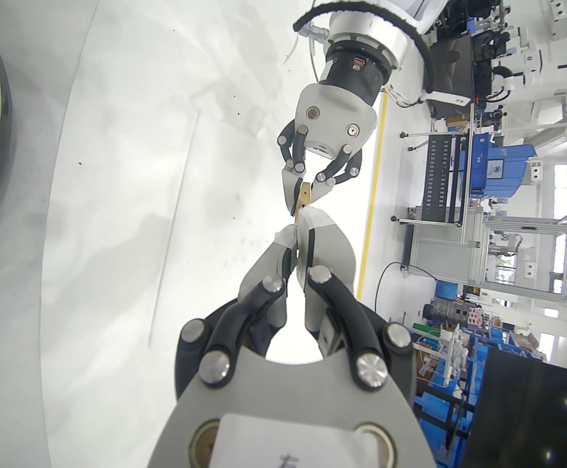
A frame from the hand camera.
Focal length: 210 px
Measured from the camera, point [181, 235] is 26 centimetres away.
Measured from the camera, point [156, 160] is 23 centimetres away.
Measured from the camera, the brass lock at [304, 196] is 19 centimetres away.
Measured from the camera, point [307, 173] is 41 centimetres away.
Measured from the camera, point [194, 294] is 27 centimetres away.
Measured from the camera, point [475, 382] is 271 centimetres away.
